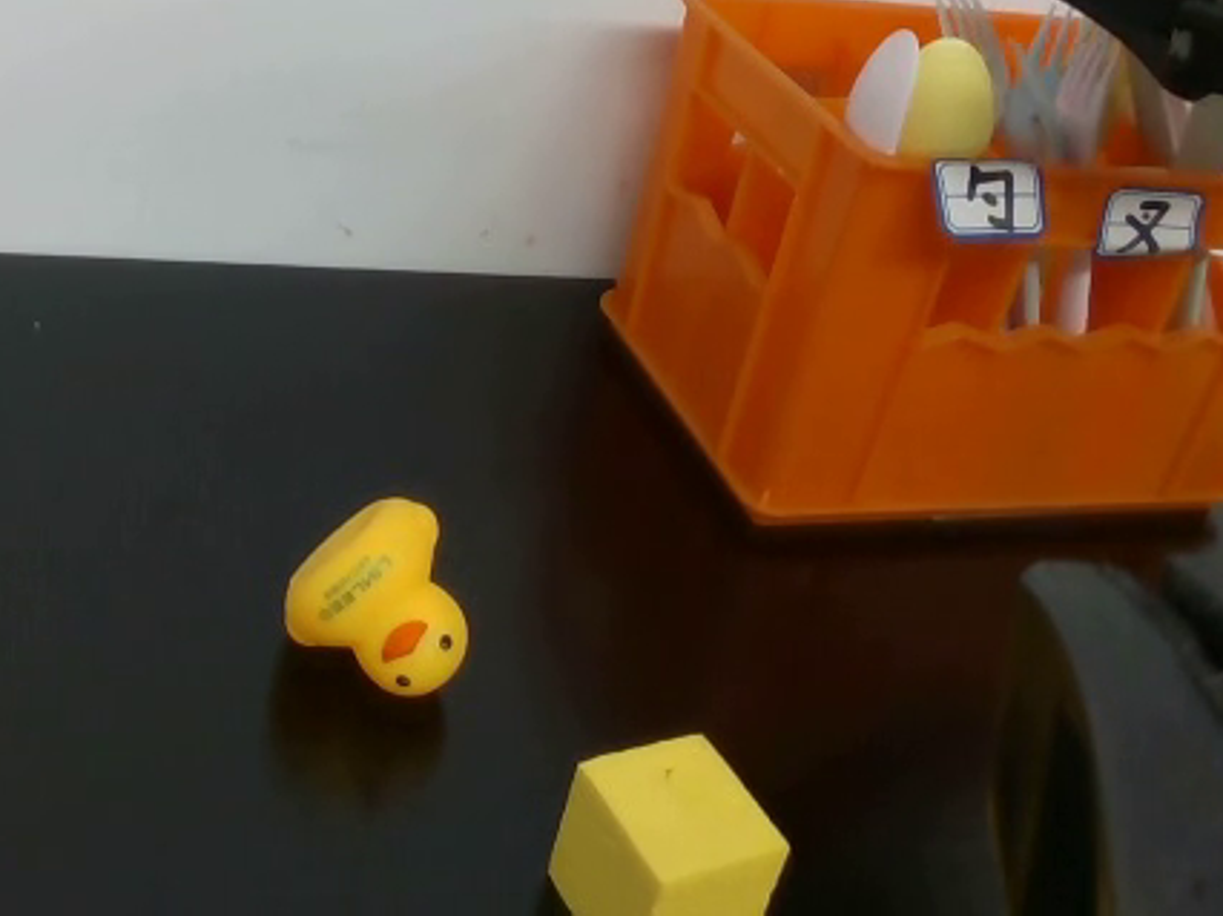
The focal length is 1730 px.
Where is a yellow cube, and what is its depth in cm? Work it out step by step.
Pixel: (664, 837)
Edges: (561, 825), (773, 825)
Size in the image = 773 - 561 = 212 px
Physical size ≈ 4.9 cm
Distance = focal length × physical size / size in the image = 1730 × 4.9 / 212 = 40.0 cm
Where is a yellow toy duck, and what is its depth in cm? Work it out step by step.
Pixel: (366, 592)
Edges: (316, 550), (467, 633)
Size in the image = √((467 - 316)² + (633 - 550)²) = 172 px
Physical size ≈ 4.6 cm
Distance = focal length × physical size / size in the image = 1730 × 4.6 / 172 = 46.3 cm
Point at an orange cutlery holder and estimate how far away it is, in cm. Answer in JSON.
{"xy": [831, 343], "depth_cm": 53.3}
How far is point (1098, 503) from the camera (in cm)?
61.3
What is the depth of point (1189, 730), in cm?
8.7
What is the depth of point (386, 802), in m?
0.430
